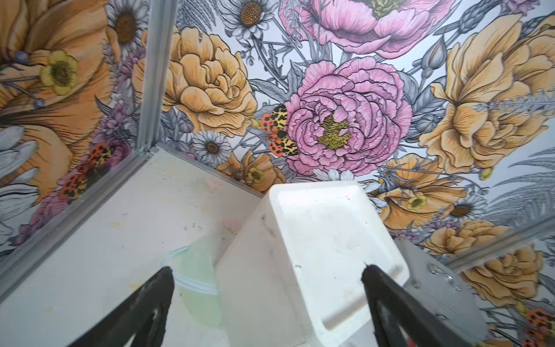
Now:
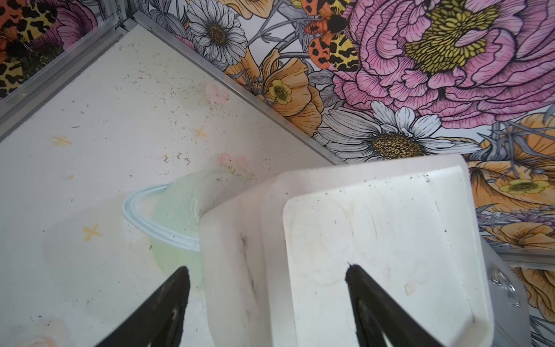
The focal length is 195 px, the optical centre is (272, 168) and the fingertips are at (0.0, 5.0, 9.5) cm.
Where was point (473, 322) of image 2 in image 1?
[397, 268]
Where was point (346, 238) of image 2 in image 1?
[309, 222]
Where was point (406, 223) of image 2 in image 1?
[343, 217]
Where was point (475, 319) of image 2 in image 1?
[397, 267]
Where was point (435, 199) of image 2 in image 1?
[355, 207]
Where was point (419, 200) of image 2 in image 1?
[345, 207]
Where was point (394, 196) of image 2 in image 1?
[330, 205]
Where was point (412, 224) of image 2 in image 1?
[346, 217]
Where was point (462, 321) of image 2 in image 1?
[390, 267]
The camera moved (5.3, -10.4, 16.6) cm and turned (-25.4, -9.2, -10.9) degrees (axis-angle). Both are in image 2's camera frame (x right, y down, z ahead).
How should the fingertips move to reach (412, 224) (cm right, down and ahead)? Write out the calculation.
Match in image 1: (346, 217)
Lens distortion: small
Corrected for the turn = (346, 217) rotated by (25.4, 9.2, 10.9) degrees = (379, 147)
Parallax in y = 147 - 224 = -77 px
Pixels from centre = 147 - 168 = -21 px
Depth = (focal length * move down - pixels from centre * move ahead) / parallax = (195 * (-10.4) - (-21) * 16.6) / (-77) = (-2028 - (-348.6)) / (-77) = -1679.4 / (-77) = 21.8 cm
Right of the camera ~ 15.7 cm
Down from the camera ~ 6.0 cm
Offset = (right, down, depth) - fingertips = (15.7, 6.0, 21.8) - (0.0, 5.0, 9.5) = (15.7, 1.0, 12.3) cm
Between the fingers? no
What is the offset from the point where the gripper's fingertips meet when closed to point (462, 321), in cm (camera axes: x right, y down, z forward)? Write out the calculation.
Match in image 1: (390, 267)
Lens distortion: small
Corrected for the turn = (390, 267) rotated by (25.4, 9.2, 10.9) degrees = (404, 200)
Parallax in y = 200 - 321 = -121 px
Pixels from centre = 200 - 168 = 32 px
Depth = (focal length * move down - pixels from centre * move ahead) / parallax = (195 * (-10.4) - 32 * 16.6) / (-121) = (-2028 - 531.2) / (-121) = -2559.2 / (-121) = 21.2 cm
Right of the camera ~ 20.8 cm
Down from the camera ~ 15.7 cm
Offset = (right, down, depth) - fingertips = (20.8, 15.7, 21.2) - (0.0, 5.0, 9.5) = (20.8, 10.7, 11.7) cm
Between the fingers? no
